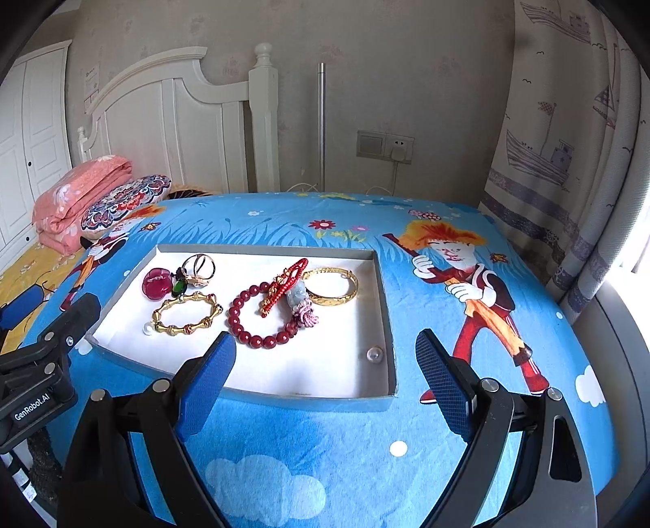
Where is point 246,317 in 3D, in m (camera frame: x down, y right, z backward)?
(0.048, -0.079, -0.236)

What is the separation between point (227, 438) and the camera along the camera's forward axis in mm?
143

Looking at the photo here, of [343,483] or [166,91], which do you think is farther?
[166,91]

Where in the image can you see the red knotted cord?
[284,284]

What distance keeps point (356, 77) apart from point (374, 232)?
1.835 ft

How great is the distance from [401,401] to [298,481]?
3.92 inches

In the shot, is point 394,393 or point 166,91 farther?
point 166,91

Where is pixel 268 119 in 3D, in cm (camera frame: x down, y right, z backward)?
(-46.9, -18.3, -67.4)

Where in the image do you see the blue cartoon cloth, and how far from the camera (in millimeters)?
(325,466), 132 millimeters

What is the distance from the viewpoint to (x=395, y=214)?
434 mm

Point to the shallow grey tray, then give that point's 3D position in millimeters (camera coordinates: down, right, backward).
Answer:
(325, 352), at (72, -1, -208)

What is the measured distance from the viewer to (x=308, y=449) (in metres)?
0.142

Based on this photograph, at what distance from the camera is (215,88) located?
63.9cm

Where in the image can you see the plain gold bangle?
(333, 284)

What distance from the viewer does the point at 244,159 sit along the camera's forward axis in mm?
795

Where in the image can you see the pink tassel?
(307,317)

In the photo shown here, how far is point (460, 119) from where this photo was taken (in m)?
0.582

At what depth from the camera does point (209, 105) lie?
26.85 inches

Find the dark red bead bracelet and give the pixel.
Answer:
(260, 317)

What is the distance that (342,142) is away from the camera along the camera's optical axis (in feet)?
2.389

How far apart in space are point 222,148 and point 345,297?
804mm

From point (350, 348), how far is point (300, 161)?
739 mm
